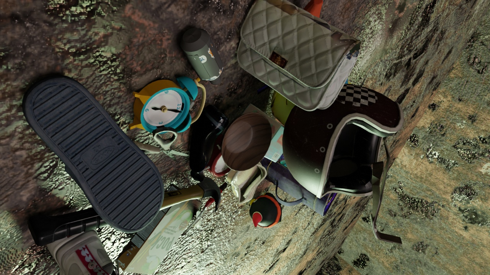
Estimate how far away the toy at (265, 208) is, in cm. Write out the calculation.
Opposite edges: (266, 192), (266, 228)
Real size parallel to the image plane ≈ 10.6 cm
Size in the image = 228 − 192 = 36 px
Focal length ≈ 350 px
Distance from the camera = focal length × real size ÷ size in the image = 350 × 10.6 ÷ 36 = 103.1 cm
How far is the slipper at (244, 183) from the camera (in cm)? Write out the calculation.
Opposite edges: (232, 190), (266, 170)
Real size parallel to the image plane ≈ 9.7 cm
Size in the image = √((266 − 232)² + (190 − 170)²) = 39 px
Distance from the camera = focal length × real size ÷ size in the image = 350 × 9.7 ÷ 39 = 87.1 cm
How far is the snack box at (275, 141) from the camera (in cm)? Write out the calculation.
Opposite edges: (249, 104), (277, 161)
Real size parallel to the image plane ≈ 14.0 cm
Size in the image = √((277 − 249)² + (161 − 104)²) = 64 px
Distance from the camera = focal length × real size ÷ size in the image = 350 × 14.0 ÷ 64 = 76.6 cm
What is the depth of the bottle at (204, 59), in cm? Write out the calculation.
Opposite edges: (187, 29), (219, 83)
Real size parallel to the image plane ≈ 9.8 cm
Size in the image = √((219 − 187)² + (83 − 29)²) = 63 px
Distance from the camera = focal length × real size ÷ size in the image = 350 × 9.8 ÷ 63 = 54.4 cm
